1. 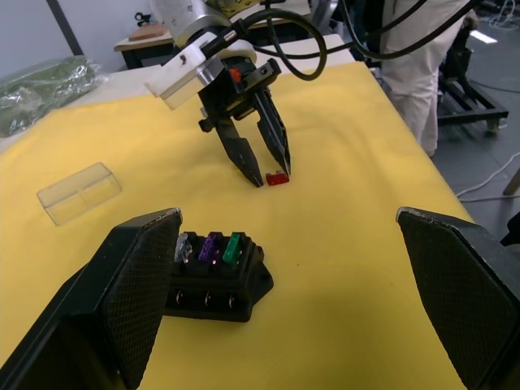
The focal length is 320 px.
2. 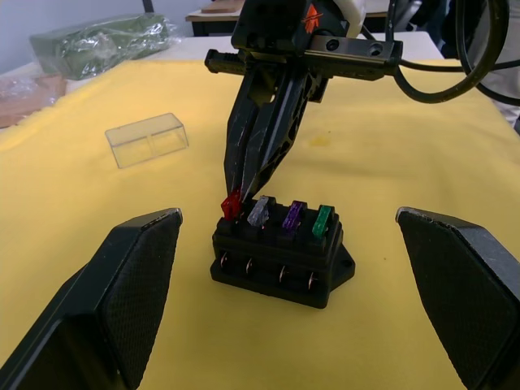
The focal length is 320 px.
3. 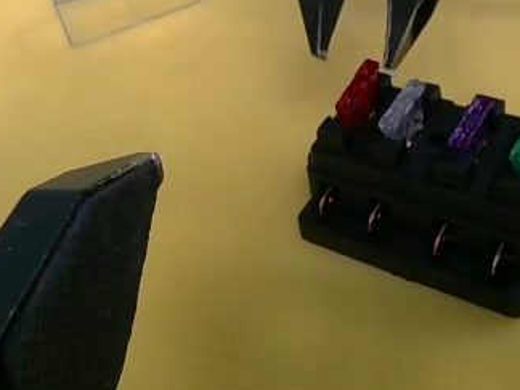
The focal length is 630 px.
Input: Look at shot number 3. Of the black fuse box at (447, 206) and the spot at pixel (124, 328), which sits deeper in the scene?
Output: the black fuse box at (447, 206)
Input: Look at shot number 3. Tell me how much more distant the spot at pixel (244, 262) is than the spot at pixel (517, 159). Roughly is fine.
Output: 0.04 m
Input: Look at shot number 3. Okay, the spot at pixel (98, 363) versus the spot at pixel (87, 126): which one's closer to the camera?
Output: the spot at pixel (98, 363)
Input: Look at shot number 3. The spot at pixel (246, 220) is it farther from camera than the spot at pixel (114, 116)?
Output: nope
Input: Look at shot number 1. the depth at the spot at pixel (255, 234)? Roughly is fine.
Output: 0.23 m
